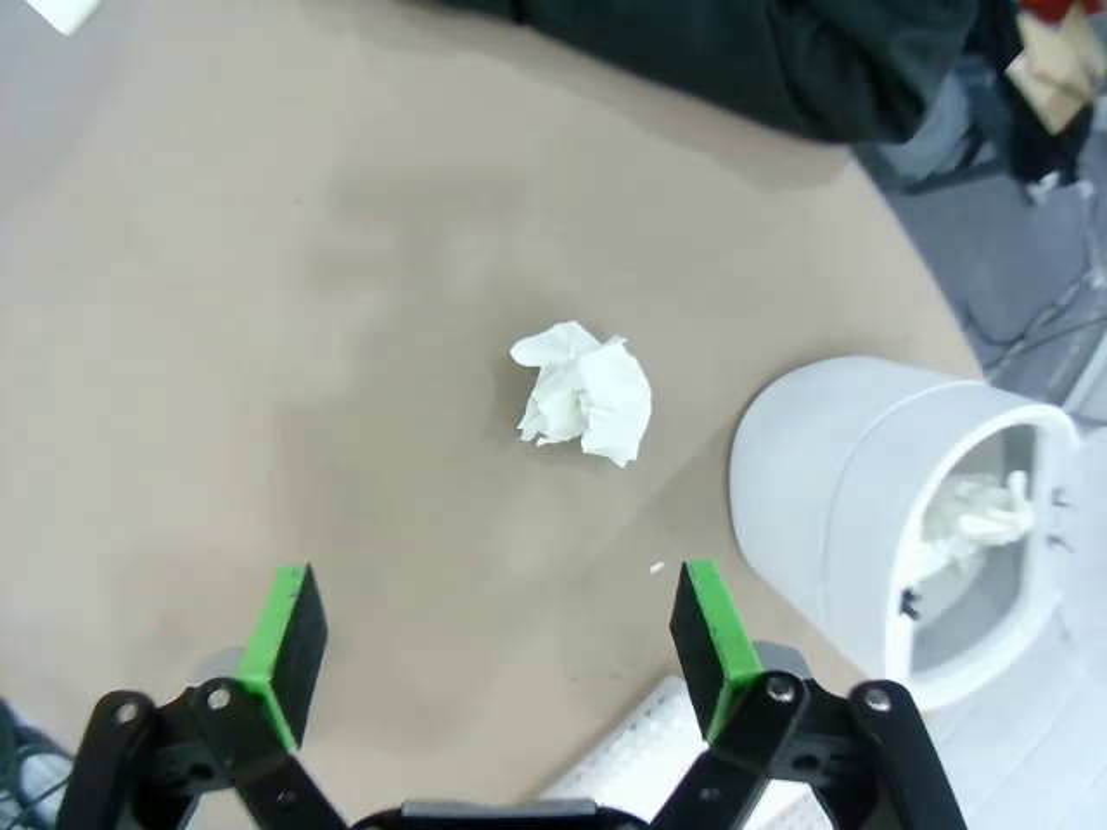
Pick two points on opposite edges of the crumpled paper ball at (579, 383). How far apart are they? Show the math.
True size: about 5.0 cm
Edge pixels: (565, 441), (592, 336)
Size in pixels = sqrt((592 - 565)^2 + (441 - 336)^2) = 108 px
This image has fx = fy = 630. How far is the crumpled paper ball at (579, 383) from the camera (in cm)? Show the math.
Distance = focal length * true size / size in pixels = 630 * 5.0 / 108 = 29.2 cm
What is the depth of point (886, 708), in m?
0.09
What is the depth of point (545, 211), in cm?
27.2
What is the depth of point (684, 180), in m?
0.28
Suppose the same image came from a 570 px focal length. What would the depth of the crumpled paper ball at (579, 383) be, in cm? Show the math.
Distance = focal length * true size / size in pixels = 570 * 5.0 / 108 = 26.4 cm
